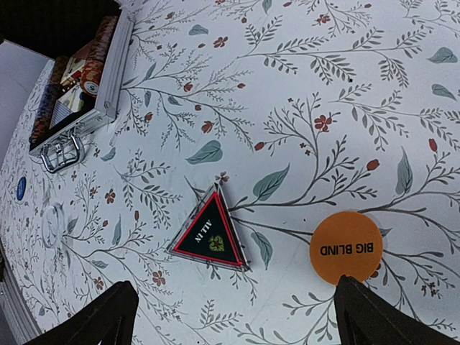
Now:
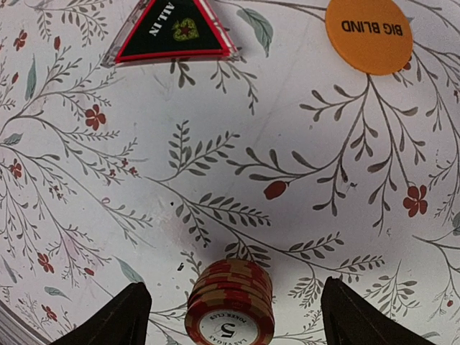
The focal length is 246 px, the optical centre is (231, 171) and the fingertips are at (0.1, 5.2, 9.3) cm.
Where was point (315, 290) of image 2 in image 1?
out of view
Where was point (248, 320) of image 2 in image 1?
out of view
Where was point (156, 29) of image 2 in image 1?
[199, 238]
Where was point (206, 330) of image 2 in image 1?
out of view
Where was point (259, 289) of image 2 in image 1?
out of view
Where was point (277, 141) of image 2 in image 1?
[265, 323]
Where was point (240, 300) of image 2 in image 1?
out of view
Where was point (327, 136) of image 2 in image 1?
[298, 324]
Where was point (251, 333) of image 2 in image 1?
out of view
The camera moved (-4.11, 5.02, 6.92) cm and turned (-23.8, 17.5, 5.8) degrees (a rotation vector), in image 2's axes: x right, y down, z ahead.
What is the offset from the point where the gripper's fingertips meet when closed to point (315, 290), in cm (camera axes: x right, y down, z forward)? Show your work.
Match in image 1: out of view, so can't triangulate
Estimated depth ~ 12.0 cm
Right of the camera ~ 4.7 cm
Down from the camera ~ 6.6 cm
Offset = (right, down, depth) - fingertips = (4.7, 6.6, 12.0) - (0.1, 5.2, 9.3) = (4.6, 1.4, 2.7) cm
Is that point where the fingertips would close? no
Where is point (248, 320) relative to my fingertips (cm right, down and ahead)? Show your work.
Match in image 1: out of view, so can't triangulate
Estimated depth ~ 8.9 cm
Right of the camera ~ 0.7 cm
Down from the camera ~ 6.2 cm
Offset = (right, down, depth) - fingertips = (0.7, 6.2, 8.9) - (0.1, 5.2, 9.3) = (0.6, 1.0, -0.4) cm
Is that point where the fingertips would close? yes
